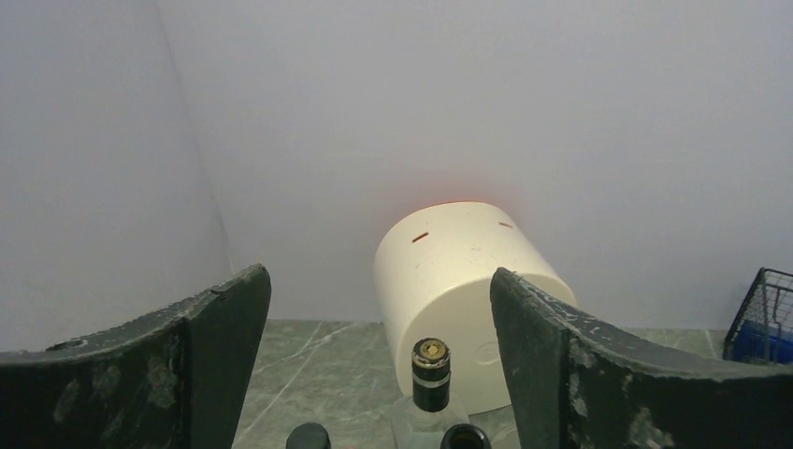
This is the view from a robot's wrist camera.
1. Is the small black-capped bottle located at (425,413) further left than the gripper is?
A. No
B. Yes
A.
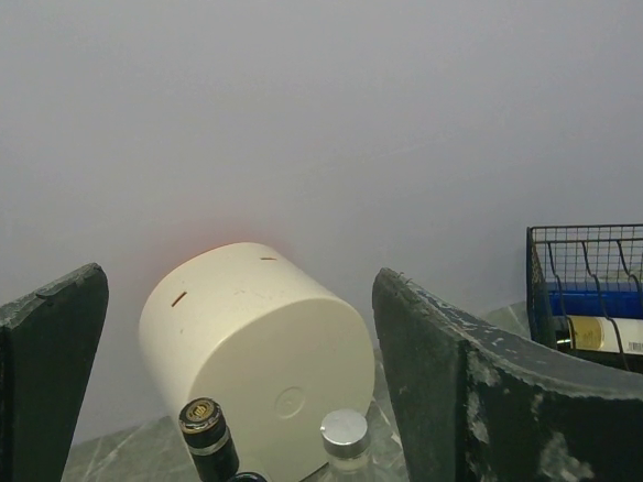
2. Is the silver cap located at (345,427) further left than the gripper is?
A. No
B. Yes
A.
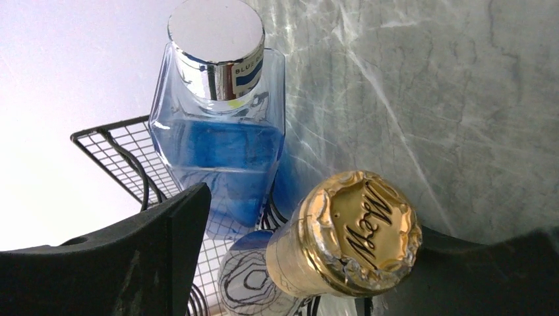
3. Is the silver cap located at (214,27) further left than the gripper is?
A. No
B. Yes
B.
